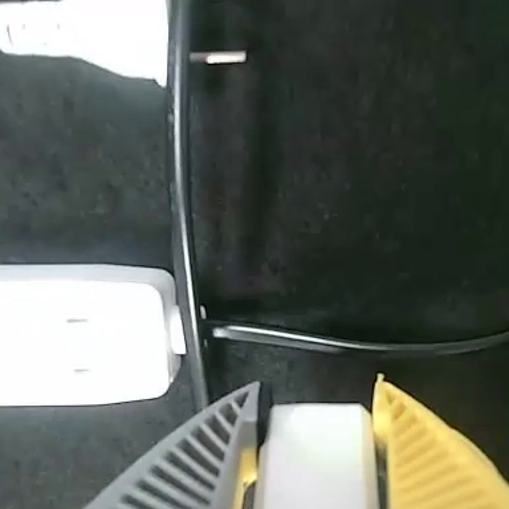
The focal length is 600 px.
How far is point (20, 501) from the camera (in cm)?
16.7
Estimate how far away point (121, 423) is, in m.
0.160
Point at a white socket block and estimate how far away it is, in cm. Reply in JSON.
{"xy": [56, 336], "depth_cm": 13.5}
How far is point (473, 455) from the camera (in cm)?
10.5
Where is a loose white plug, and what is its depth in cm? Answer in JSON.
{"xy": [90, 32], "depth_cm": 12.5}
